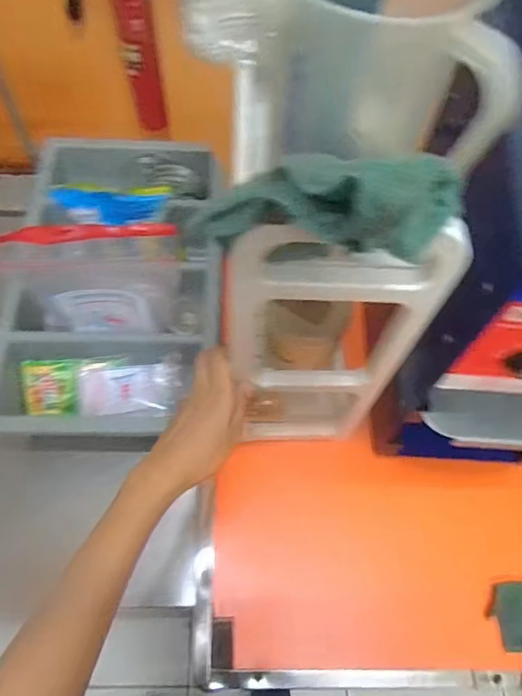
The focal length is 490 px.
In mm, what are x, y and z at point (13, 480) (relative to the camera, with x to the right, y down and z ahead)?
(-408, 220, 786)

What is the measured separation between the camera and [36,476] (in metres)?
0.818

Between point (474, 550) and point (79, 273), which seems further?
point (474, 550)

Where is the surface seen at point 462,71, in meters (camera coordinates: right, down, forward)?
(0.098, -0.134, 0.253)

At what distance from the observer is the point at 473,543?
2.371 ft

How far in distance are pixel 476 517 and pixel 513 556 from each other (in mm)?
70

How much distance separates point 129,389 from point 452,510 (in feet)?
1.674

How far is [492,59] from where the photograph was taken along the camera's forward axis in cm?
24.4

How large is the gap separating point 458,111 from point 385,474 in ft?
1.956

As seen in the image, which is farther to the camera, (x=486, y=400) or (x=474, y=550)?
(x=474, y=550)

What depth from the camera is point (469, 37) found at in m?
0.246

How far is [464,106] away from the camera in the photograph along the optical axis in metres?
0.260

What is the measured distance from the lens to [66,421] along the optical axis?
2.069 ft

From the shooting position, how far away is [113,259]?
66.5 cm

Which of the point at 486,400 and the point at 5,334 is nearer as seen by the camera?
the point at 486,400

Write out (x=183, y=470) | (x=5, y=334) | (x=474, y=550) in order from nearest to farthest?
(x=183, y=470), (x=5, y=334), (x=474, y=550)

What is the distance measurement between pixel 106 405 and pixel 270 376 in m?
0.262

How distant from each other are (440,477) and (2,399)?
0.623m

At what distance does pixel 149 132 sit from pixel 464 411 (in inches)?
62.09

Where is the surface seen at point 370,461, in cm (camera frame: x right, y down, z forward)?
(17.0, 18.0, 76.0)

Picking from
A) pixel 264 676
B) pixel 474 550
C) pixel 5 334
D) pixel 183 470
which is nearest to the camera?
pixel 183 470

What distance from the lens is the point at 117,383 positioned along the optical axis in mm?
635

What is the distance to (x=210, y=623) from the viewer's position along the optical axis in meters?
0.510
